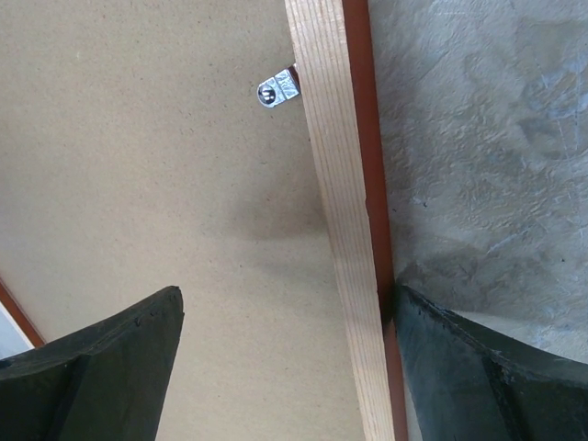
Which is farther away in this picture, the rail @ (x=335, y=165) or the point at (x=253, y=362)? the point at (x=253, y=362)
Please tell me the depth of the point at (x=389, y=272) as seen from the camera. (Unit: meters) 0.141 meters
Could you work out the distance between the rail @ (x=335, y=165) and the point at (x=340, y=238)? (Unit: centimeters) 2.5 centimeters
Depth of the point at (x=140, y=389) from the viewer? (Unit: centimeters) 10.3 centimeters
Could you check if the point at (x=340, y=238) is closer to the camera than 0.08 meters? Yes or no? no
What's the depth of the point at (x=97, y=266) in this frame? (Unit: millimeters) 231 millimeters
